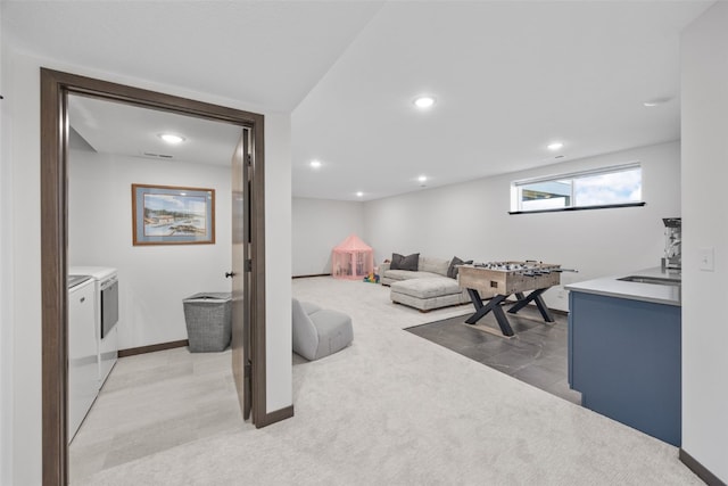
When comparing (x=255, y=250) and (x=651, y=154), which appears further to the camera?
(x=651, y=154)

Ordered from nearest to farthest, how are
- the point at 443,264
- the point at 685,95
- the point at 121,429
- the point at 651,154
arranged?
the point at 685,95
the point at 121,429
the point at 651,154
the point at 443,264

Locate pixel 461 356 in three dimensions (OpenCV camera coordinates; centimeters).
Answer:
(100, 117, 302)

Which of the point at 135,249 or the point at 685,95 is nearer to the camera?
the point at 685,95

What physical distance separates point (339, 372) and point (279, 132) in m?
2.08

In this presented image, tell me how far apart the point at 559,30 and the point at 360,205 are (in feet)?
26.5

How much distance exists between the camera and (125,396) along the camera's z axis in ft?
7.49

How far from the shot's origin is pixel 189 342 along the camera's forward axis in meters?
3.17

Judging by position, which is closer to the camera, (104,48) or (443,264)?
(104,48)

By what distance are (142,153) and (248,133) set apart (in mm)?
1702

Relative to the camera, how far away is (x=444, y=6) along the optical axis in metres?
1.43

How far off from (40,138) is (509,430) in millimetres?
2995

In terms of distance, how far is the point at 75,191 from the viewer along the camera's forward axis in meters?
2.83

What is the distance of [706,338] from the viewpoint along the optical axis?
4.65 ft

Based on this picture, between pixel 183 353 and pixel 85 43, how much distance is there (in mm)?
2884

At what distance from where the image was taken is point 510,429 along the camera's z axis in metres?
1.87

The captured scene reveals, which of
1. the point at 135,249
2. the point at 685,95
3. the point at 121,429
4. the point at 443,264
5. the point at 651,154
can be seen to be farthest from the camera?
the point at 443,264

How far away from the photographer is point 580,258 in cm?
440

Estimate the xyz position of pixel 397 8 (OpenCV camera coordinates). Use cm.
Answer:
(17, -116, 145)

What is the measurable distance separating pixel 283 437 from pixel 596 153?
16.6 ft

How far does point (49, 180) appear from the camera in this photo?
1.38m

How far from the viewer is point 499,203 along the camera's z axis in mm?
5516

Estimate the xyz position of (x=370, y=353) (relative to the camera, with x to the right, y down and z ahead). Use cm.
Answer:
(7, 117, 309)
